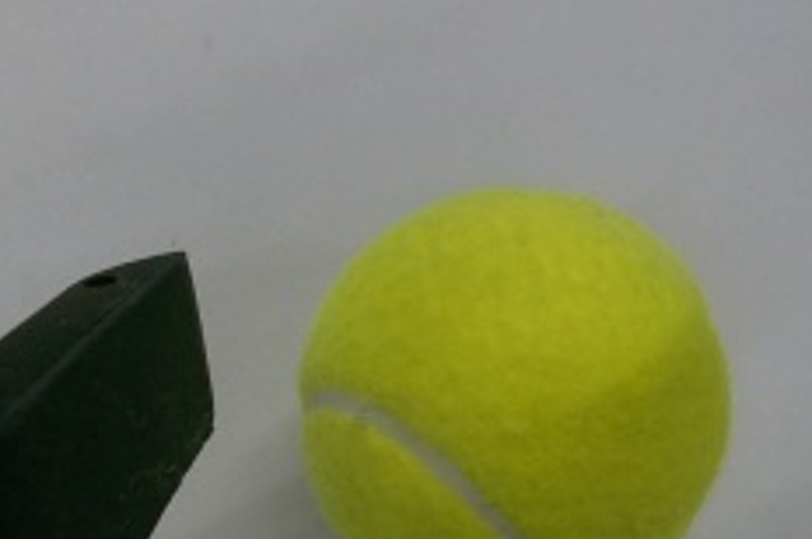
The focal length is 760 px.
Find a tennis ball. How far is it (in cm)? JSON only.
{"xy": [516, 393], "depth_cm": 9.0}
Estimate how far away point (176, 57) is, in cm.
17.7
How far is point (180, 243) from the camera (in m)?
0.16
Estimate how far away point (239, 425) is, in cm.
14.7
